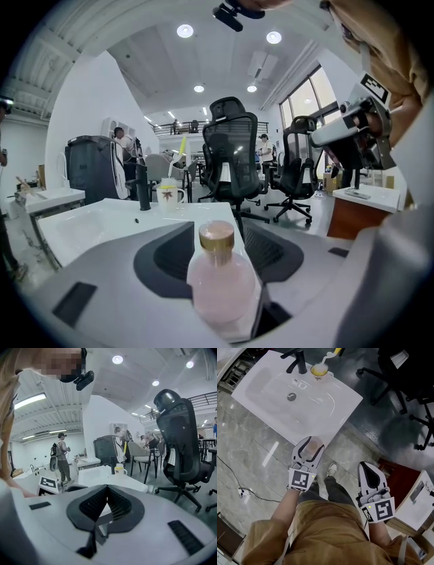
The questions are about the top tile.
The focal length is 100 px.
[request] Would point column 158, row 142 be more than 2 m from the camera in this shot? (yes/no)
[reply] yes
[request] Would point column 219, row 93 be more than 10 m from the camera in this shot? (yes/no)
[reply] no
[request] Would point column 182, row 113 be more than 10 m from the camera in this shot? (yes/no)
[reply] no
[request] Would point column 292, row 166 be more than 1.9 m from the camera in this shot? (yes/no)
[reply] no
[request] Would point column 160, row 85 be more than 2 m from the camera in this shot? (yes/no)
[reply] yes
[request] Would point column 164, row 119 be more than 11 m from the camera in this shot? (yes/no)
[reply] no
